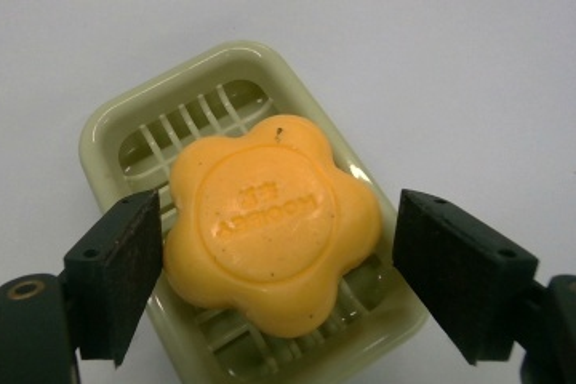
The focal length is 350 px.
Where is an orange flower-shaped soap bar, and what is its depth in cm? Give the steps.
Location: (276, 229)
Edges: (204, 306), (322, 135)
Size in the image = √((322 − 204)² + (306 − 135)²) = 208 px
True size ≈ 6.0 cm
Distance from the camera = focal length × true size / size in the image = 350 × 6.0 / 208 = 10.1 cm
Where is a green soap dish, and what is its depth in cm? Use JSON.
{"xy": [236, 85], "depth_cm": 14.3}
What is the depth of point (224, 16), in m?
0.178
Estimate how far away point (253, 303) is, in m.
0.089
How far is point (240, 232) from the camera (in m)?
0.092
